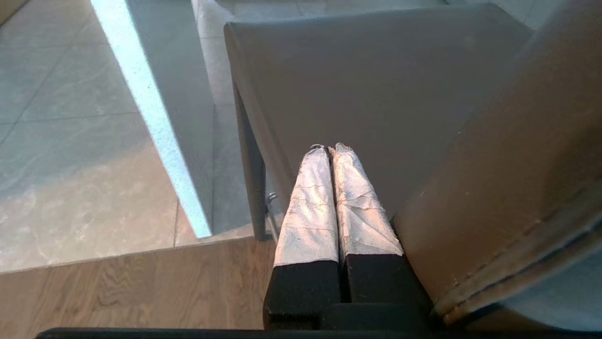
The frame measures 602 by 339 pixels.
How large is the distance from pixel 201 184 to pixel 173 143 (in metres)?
0.22

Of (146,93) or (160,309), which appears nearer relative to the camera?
(146,93)

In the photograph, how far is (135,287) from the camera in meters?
0.76

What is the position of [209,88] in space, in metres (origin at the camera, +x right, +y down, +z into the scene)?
(-0.367, -0.333, 1.197)

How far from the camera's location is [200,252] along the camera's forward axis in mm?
833

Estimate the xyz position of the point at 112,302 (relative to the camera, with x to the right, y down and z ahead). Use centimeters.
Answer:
(-46.2, 31.2, 73.2)

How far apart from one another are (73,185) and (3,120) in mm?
511

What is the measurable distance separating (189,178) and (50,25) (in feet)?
5.82

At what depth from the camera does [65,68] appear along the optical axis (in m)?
1.42

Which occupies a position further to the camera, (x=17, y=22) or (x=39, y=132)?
(x=17, y=22)

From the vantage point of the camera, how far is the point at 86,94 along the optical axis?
128.6 centimetres

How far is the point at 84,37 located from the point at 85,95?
0.59 metres

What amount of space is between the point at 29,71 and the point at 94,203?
37.21 inches

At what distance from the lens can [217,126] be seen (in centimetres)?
118.5

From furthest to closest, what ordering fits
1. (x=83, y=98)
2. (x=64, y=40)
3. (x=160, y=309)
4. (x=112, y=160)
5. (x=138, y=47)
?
(x=64, y=40) → (x=83, y=98) → (x=112, y=160) → (x=160, y=309) → (x=138, y=47)

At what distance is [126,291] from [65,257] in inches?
8.22

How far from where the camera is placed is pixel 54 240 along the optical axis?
829mm

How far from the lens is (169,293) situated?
75.6cm

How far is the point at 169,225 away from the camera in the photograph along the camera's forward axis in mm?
881

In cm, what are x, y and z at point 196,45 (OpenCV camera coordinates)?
(-33.9, -41.0, 97.1)

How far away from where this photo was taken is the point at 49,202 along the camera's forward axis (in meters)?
0.91

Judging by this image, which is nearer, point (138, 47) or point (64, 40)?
point (138, 47)

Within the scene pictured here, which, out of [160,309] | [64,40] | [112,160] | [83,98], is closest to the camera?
[160,309]
